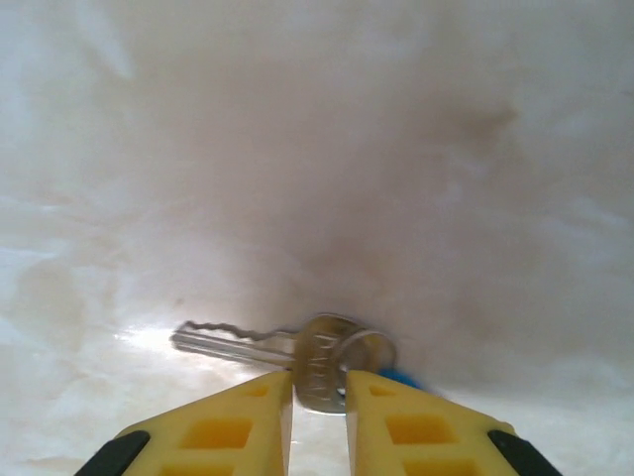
| the surface at <303, 293> compared to the surface at <173, 449>, nearer | the surface at <173, 449> |
| dist the surface at <488, 267> to the surface at <173, 449> | 7.6 centimetres |
| the surface at <523, 205>–the surface at <369, 287> distance | 4.0 centimetres |
